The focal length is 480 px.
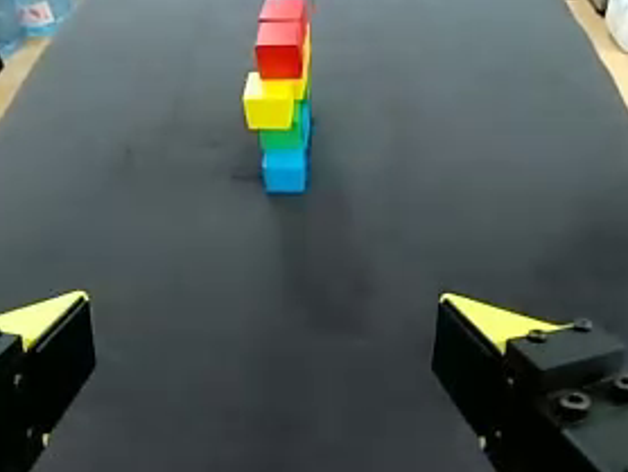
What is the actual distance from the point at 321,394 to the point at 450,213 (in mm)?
166

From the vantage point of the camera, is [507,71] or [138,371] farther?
[507,71]

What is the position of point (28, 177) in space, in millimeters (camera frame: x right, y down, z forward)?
(-270, -45, 392)

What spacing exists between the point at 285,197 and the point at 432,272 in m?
0.128

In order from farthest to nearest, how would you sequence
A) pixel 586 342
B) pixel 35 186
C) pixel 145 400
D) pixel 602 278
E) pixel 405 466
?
pixel 35 186 → pixel 602 278 → pixel 145 400 → pixel 405 466 → pixel 586 342

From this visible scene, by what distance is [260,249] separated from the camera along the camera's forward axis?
35.1 cm

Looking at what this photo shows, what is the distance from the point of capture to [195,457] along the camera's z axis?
271 mm

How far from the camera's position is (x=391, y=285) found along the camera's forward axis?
331 millimetres

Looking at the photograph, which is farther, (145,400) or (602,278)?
(602,278)

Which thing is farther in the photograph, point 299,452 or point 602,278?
point 602,278

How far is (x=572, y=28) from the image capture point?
0.482 metres

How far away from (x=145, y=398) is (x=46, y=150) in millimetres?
272

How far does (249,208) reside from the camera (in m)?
0.371

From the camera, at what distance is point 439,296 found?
324 millimetres

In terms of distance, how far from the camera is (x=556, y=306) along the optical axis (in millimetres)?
312

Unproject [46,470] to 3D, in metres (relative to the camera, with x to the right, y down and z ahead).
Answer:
(-0.169, 0.171, 0.258)

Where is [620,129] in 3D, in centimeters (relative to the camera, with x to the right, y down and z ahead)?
(30.6, -8.5, 39.4)

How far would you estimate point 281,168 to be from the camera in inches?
13.98

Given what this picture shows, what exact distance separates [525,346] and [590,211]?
0.330 metres

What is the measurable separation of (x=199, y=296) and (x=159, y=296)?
30 mm

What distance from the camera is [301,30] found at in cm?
31.8

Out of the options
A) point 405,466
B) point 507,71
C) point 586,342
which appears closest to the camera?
point 586,342

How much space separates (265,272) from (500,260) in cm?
17.2
